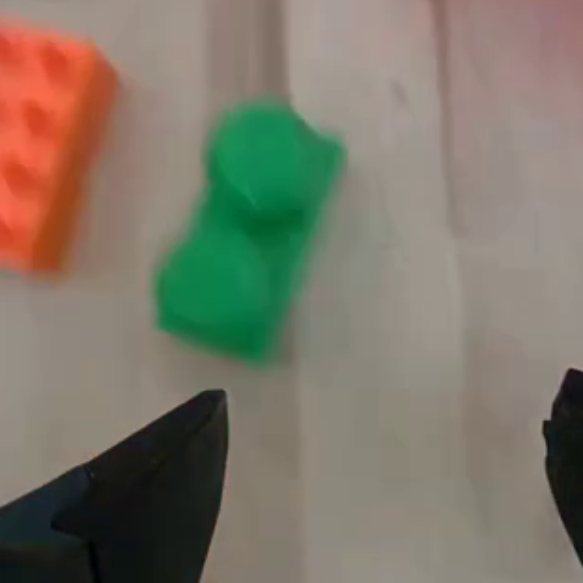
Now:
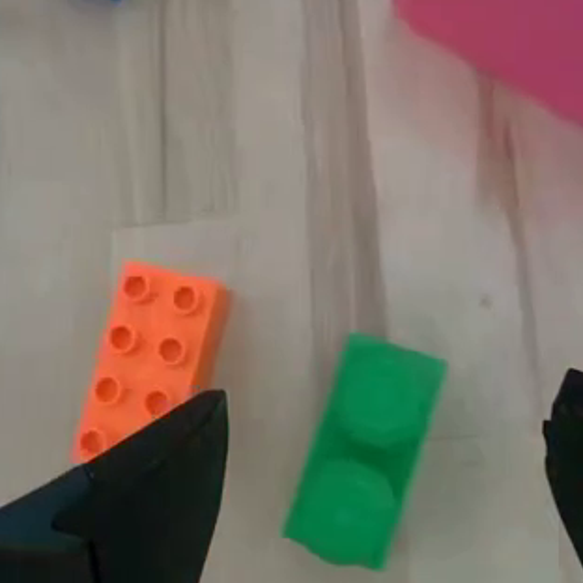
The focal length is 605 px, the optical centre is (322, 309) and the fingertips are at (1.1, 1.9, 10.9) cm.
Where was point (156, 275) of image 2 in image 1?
[24, 36]
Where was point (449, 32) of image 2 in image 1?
out of view
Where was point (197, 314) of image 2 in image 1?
[70, 82]
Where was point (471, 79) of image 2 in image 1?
out of view
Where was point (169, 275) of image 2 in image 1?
[39, 37]
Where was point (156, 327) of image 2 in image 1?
[21, 92]
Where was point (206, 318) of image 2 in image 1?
[81, 88]
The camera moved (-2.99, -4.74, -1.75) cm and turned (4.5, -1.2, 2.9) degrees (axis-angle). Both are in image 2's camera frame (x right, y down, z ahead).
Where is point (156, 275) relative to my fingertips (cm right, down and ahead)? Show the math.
Match in image 1: (24, 36)
Lens distortion: small
Corrected for the turn = (24, 36) rotated by (-4.5, 1.2, -2.9) degrees = (37, 108)
Shift in y = 108 - 275 = -167 px
Pixels from centre = 108 - 309 = -201 px
Depth = (focal length * move down - pixels from centre * move ahead) / shift = (605 * (-4.74) - (-201) * (-1.75)) / (-167) = (-2867.7 - 351.75) / (-167) = -3219.45 / (-167) = 19.3 cm
Right of the camera = (x - centre x) * depth / focal length = (156 - 322) * 19.3 / 605 = -5.3 cm
Down from the camera = (y - centre y) * depth / focal length = (275 - 309) * 19.3 / 605 = -1.1 cm
From the fingertips = (right, down, depth) - fingertips = (-5.3, -1.1, 19.3) - (1.1, 1.9, 10.9) = (-6.4, -3.0, 8.4) cm
Between the fingers? no
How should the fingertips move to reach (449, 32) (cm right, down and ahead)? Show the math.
Match in image 1: out of view, so can't triangulate
Estimated depth ~ 19.8 cm
Right of the camera = (x - centre x) * depth / focal length = (449 - 322) * 19.8 / 605 = 4.2 cm
Down from the camera = (y - centre y) * depth / focal length = (32 - 309) * 19.8 / 605 = -9.1 cm
From the fingertips = (right, down, depth) - fingertips = (4.2, -9.1, 19.8) - (1.1, 1.9, 10.9) = (3.1, -11.0, 8.9) cm
Between the fingers? no
